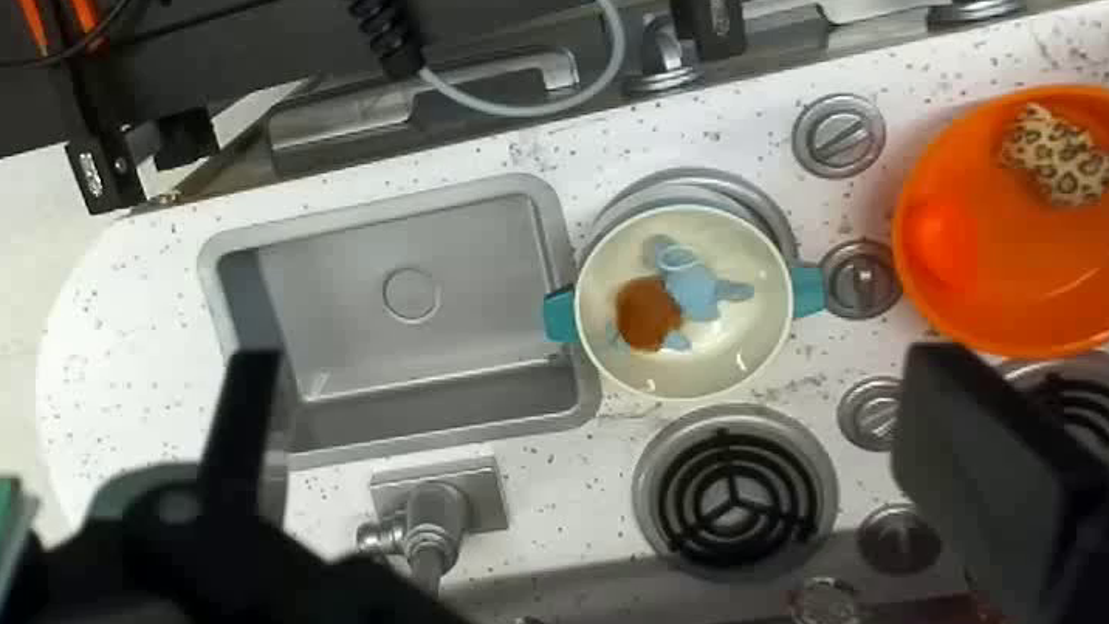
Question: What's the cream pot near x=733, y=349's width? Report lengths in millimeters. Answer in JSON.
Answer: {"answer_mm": 126}

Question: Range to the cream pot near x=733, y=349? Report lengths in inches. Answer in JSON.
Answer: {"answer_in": 27.3}

